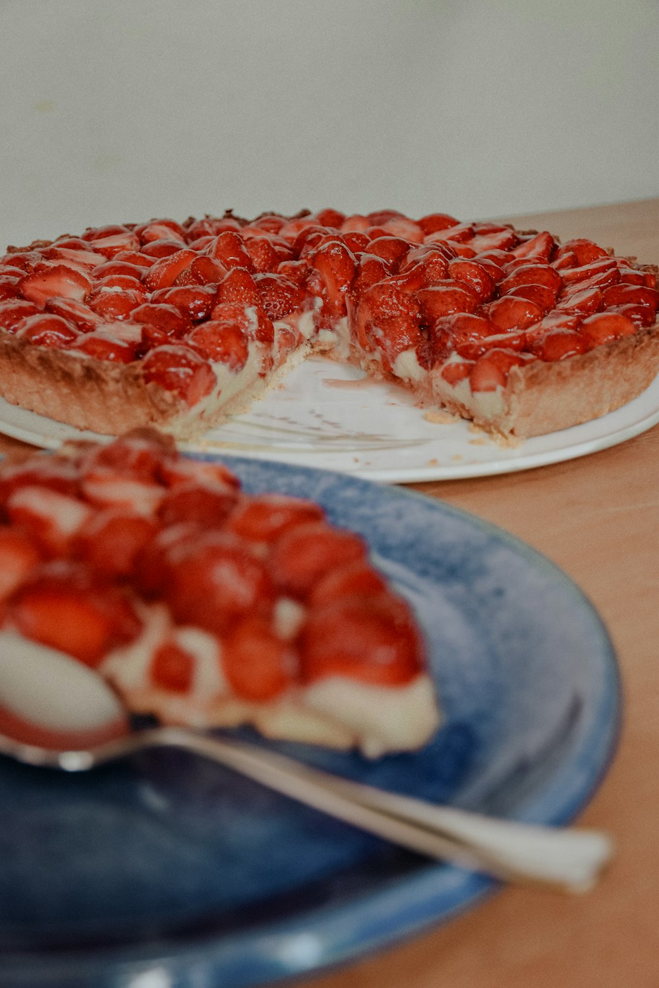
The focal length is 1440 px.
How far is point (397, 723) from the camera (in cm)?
32.5
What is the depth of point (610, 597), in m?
0.44
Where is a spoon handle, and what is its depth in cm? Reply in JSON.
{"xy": [418, 818], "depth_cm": 28.3}
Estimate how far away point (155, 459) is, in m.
0.39
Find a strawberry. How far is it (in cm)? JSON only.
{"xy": [72, 612], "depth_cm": 33.6}
